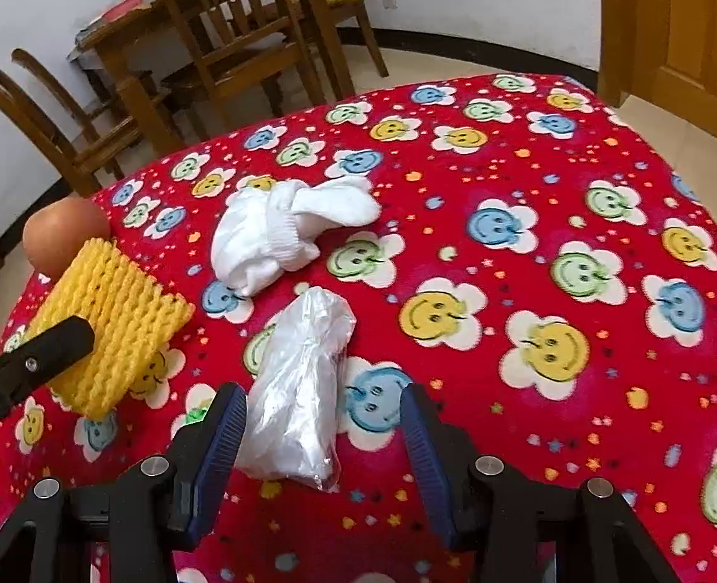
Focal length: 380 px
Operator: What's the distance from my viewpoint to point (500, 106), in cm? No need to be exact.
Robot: 25cm.
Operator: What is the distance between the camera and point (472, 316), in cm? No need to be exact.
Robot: 16cm.
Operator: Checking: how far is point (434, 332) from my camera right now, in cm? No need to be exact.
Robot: 16cm.
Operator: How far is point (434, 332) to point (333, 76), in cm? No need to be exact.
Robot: 141cm.
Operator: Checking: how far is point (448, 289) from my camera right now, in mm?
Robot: 167mm.
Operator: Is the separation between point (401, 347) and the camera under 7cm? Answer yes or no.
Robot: No.
